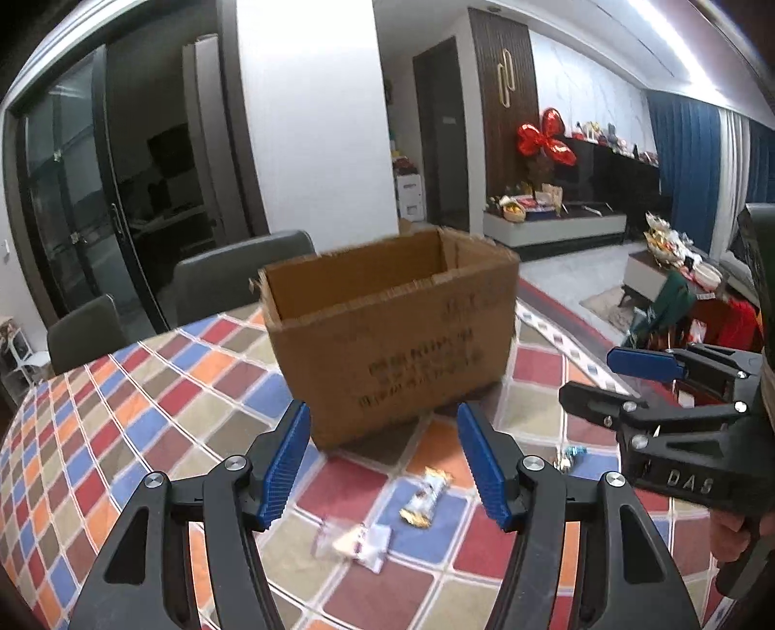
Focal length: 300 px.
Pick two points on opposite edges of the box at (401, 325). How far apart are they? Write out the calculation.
Physical size ≈ 20.3 cm
Opposite edges: (377, 240), (426, 412)
Apparent size = √((426 - 377)² + (412 - 240)²) = 179 px
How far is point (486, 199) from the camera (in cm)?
223.4
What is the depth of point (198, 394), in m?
0.364
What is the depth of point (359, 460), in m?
0.270
